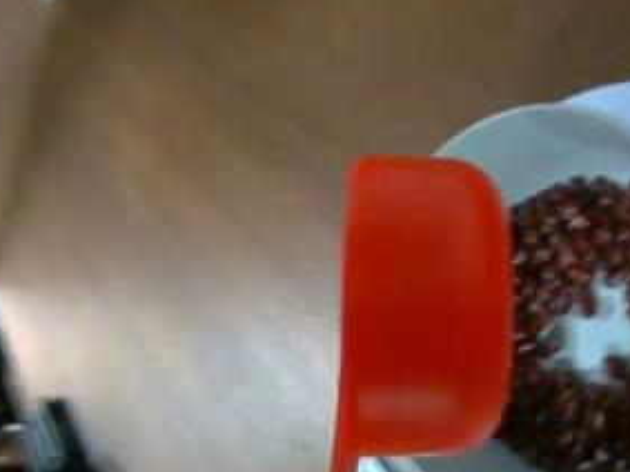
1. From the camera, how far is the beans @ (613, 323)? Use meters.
0.221 meters
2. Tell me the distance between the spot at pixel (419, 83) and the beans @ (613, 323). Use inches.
7.5 inches
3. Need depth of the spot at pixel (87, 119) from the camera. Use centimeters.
75.5 centimeters
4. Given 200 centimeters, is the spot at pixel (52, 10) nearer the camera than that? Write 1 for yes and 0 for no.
1
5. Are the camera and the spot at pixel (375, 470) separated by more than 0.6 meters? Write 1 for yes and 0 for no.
0
